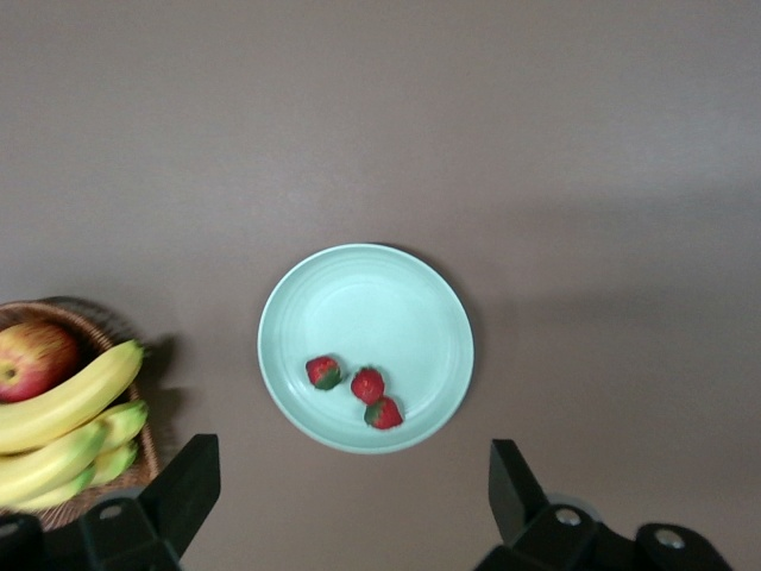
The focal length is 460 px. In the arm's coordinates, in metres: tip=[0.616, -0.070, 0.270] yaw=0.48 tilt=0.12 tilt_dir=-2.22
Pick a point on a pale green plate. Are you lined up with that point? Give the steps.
Pale green plate: pixel (404, 299)
Where the gripper would land: (405, 316)
Error right in the picture ≈ 0.000 m
Error up in the picture ≈ 0.017 m
Picture right, in the arm's axes = (cos(yaw), sin(yaw)) = (cos(0.48), sin(0.48)) = (0.887, 0.462)
Picture up, in the arm's axes = (-sin(yaw), cos(yaw)) = (-0.462, 0.887)
Move = error right × picture right + error up × picture up = 0.000 × (0.887, 0.462) + 0.017 × (-0.462, 0.887) = (-0.008, 0.015) m
Target = tip + move = (0.616, -0.070) + (-0.008, 0.015) = (0.608, -0.055) m
Length of the move = √((-0.008)² + 0.015²) = 0.017 m
Lined up (within 0.02 m)? 0.017 < 0.02, so yes
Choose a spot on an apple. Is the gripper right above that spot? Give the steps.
Apple: pixel (30, 361)
Where the gripper would land: (405, 316)
Error right in the picture ≈ -0.332 m
Error up in the picture ≈ -0.028 m
Picture right, in the arm's axes = (cos(yaw), sin(yaw)) = (cos(0.48), sin(0.48)) = (0.887, 0.462)
Picture up, in the arm's axes = (-sin(yaw), cos(yaw)) = (-0.462, 0.887)
Move = error right × picture right + error up × picture up = -0.332 × (0.887, 0.462) + (-0.028) × (-0.462, 0.887) = (-0.282, -0.178) m
Target = tip + move = (0.616, -0.070) + (-0.282, -0.178) = (0.334, -0.248) m
Length of the move = √((-0.282)² + (-0.178)²) = 0.333 m
Lined up (within 0.02 m)? 0.333 ≥ 0.02, so no
